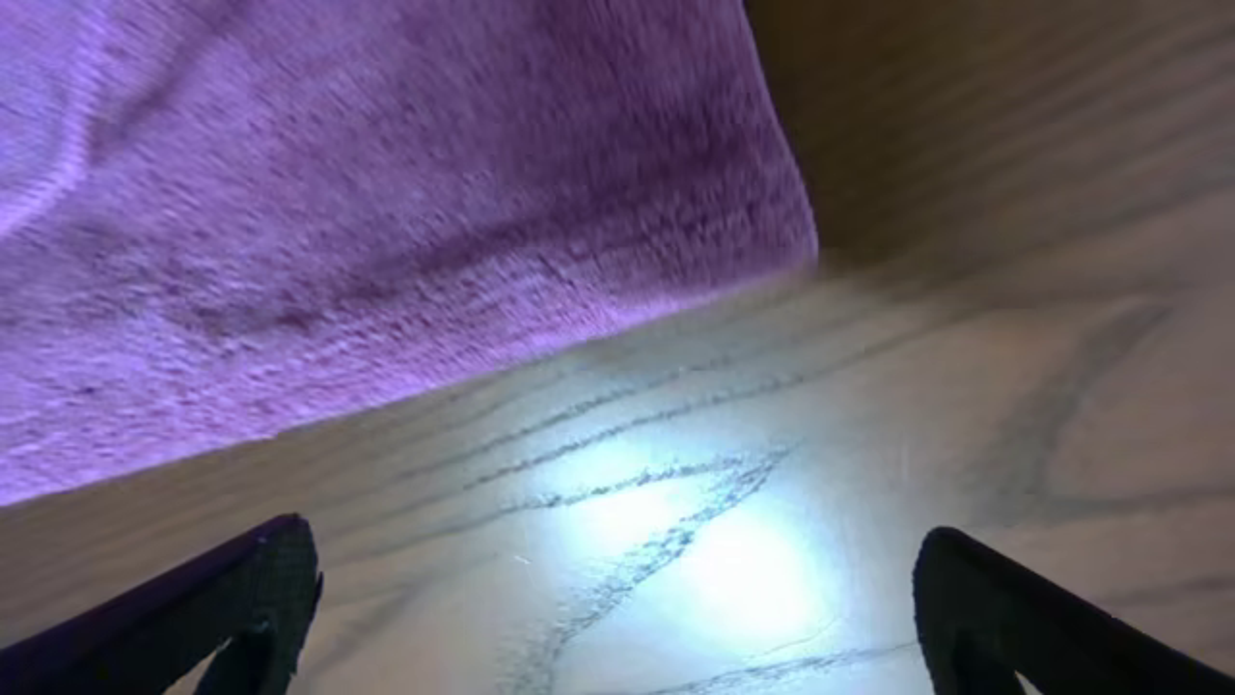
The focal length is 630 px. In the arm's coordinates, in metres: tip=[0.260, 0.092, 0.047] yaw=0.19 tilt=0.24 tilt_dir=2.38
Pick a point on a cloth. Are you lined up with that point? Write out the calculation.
Cloth: at (357, 195)
Going straight down, the gripper lands at: (648, 428)
Gap right in the image ~ -0.067 m
Gap up in the image ~ 0.057 m
Image right, in the arm's axes = (cos(yaw), sin(yaw)) = (cos(0.19), sin(0.19)) = (0.982, 0.189)
Image up, in the arm's axes = (-sin(yaw), cos(yaw)) = (-0.189, 0.982)
Move = gap right * image right + gap up * image up = -0.067 * (0.982, 0.189) + 0.057 * (-0.189, 0.982) = (-0.077, 0.043) m
Goal = tip + move = (0.260, 0.092) + (-0.077, 0.043) = (0.183, 0.135) m
Distance to move = sqrt((-0.077)**2 + 0.043**2) = 0.088 m
Lined up (within 0.02 m)? 0.088 >= 0.02, so no
